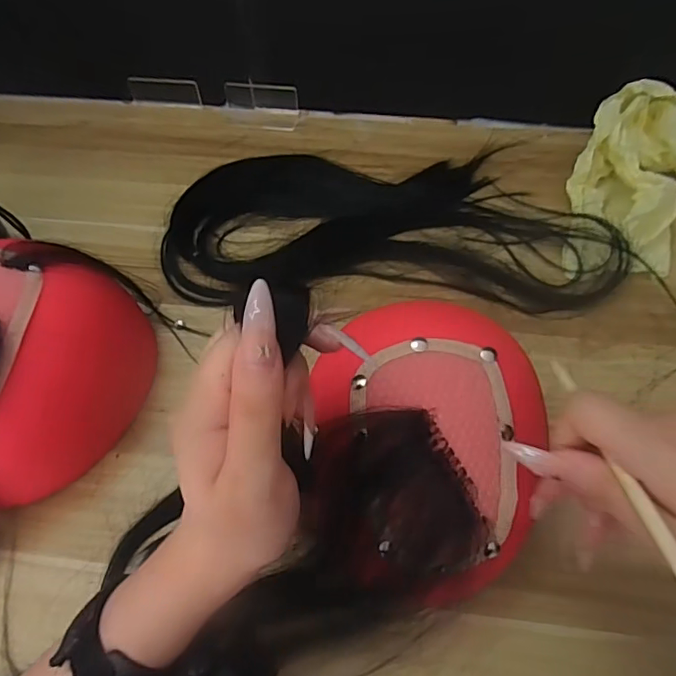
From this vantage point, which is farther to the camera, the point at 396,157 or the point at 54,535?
the point at 396,157

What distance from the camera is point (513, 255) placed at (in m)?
0.491

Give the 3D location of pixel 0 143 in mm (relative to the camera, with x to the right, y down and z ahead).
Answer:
(-375, -215, 571)

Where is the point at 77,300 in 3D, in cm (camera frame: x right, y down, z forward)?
(-18.2, -2.6, 35.5)

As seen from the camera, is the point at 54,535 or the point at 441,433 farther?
the point at 54,535

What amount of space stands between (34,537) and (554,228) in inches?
19.94

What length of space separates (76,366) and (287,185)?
28.5 cm

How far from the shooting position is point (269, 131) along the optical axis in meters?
0.586

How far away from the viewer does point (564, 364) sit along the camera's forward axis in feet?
1.420

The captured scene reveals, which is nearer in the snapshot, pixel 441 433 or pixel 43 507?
pixel 441 433

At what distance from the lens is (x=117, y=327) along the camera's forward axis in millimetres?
381

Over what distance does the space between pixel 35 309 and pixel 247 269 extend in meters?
0.191

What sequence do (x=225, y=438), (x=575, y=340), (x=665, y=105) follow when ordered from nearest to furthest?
(x=225, y=438) → (x=575, y=340) → (x=665, y=105)

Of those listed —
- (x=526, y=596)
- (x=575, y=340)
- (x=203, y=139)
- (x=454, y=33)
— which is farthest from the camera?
(x=454, y=33)

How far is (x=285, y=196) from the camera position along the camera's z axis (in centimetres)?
52.9

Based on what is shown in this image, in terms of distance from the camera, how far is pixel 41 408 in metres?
0.334

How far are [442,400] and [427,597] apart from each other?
0.362ft

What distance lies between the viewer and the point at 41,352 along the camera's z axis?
0.330 m

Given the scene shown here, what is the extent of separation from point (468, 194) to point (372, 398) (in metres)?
0.320

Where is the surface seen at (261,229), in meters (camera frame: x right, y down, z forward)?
(-0.076, -0.106, 0.509)

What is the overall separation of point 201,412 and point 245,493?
3.5 cm

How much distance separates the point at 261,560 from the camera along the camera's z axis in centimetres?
21.1

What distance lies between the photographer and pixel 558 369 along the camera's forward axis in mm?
431
